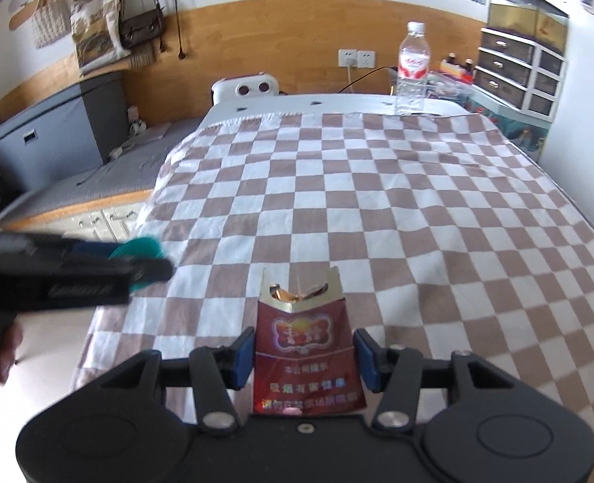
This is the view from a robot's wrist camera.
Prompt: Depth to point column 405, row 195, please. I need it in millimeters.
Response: 354 millimeters

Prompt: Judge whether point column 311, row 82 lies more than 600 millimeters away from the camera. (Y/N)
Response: Y

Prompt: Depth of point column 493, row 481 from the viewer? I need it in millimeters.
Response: 30 millimeters

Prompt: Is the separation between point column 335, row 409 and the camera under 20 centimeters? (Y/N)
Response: Y

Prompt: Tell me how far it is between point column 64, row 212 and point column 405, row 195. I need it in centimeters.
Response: 114.9 centimeters

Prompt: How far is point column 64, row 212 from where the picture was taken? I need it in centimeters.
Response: 88.0 centimeters

